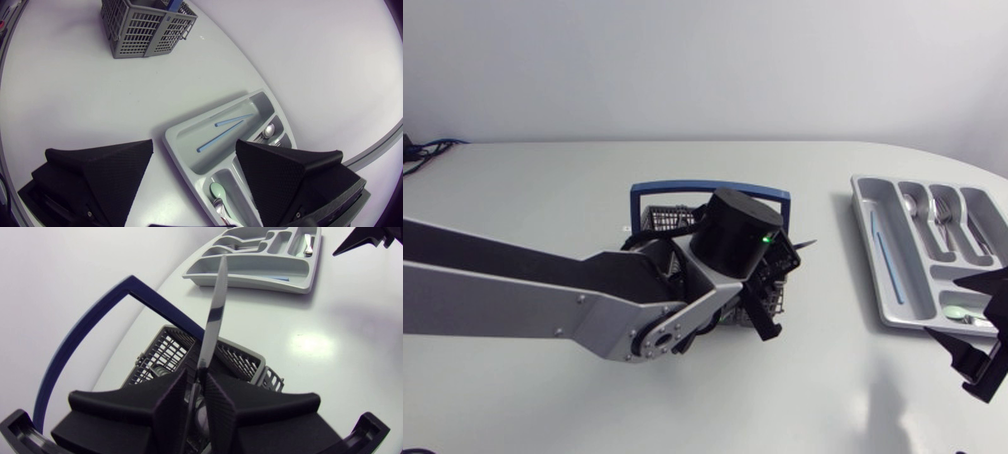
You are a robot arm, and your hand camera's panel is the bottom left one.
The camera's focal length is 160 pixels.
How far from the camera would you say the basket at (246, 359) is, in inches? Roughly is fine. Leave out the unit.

5

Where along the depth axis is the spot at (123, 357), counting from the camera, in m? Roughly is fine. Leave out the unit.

0.51

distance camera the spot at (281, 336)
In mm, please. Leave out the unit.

230

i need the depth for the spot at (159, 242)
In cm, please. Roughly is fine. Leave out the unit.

66

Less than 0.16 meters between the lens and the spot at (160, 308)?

Yes.

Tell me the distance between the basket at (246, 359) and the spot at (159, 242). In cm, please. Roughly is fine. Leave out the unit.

77

